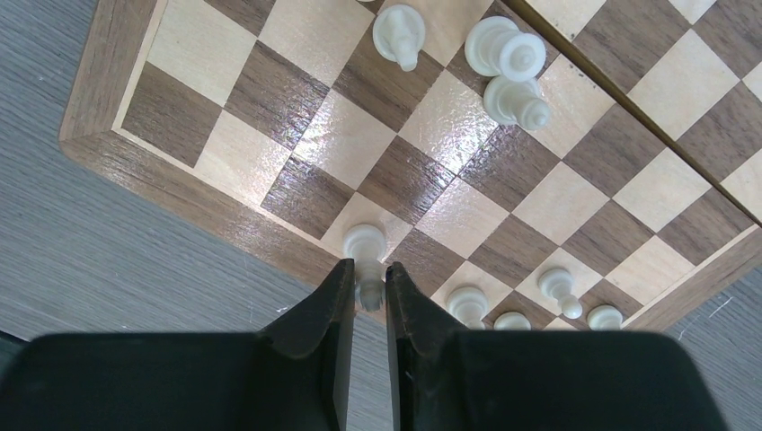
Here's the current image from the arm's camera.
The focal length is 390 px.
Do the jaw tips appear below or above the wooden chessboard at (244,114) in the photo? In the photo, the jaw tips are below the wooden chessboard at (244,114).
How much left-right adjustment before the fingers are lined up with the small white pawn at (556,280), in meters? I'd say 0.086 meters to the right.
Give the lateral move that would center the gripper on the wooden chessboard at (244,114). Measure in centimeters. That's 4.7 centimeters to the left.
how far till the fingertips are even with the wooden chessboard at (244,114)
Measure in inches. Roughly 1.8 inches.
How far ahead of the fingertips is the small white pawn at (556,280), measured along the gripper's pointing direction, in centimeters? The small white pawn at (556,280) is 1.1 centimeters ahead.
